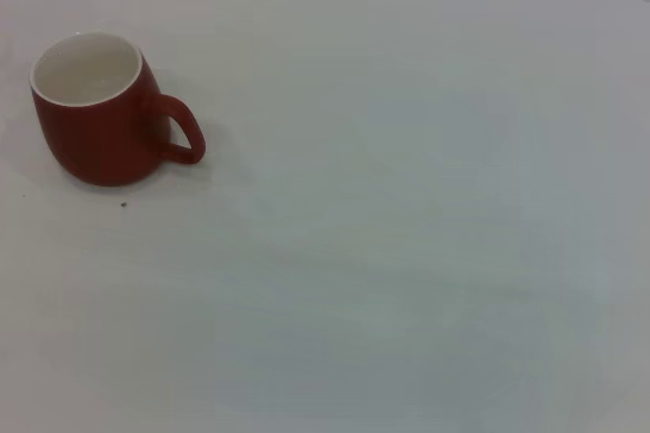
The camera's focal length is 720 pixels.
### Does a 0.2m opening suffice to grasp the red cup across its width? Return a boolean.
true

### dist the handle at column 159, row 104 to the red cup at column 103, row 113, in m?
about 0.043m

